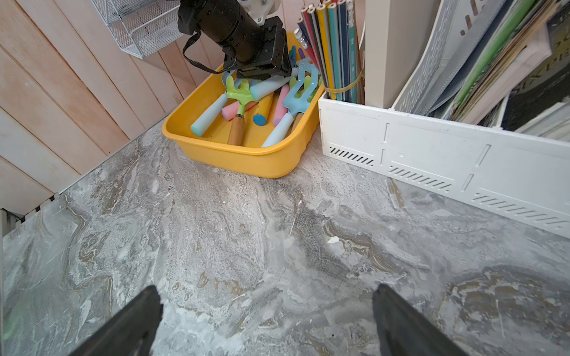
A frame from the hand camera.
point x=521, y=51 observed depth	18.9 centimetres
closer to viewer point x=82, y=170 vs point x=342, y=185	point x=342, y=185
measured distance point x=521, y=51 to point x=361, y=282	22.5 centimetres
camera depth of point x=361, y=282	23.0 centimetres
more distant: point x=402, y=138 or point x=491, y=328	point x=402, y=138
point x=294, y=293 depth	23.4 centimetres
